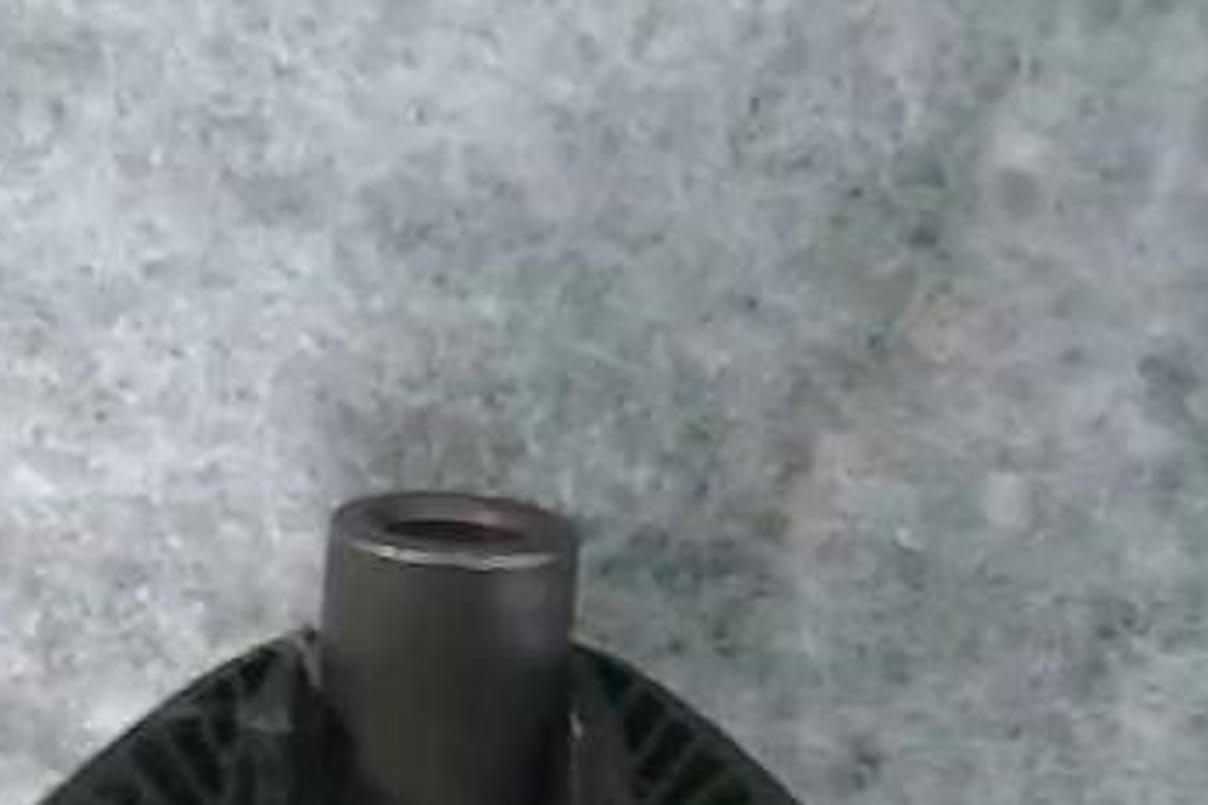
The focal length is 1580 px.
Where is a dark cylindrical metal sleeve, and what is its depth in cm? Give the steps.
Location: (446, 642)
Opposite edges: (336, 745), (549, 762)
Size in pixels = √((549 - 336)² + (762 - 745)²) = 214 px
True size ≈ 1.6 cm
Distance = focal length · true size / size in pixels = 1580 · 1.6 / 214 = 11.8 cm
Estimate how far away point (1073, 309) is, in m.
0.126
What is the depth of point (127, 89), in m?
0.125
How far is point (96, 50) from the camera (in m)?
0.125
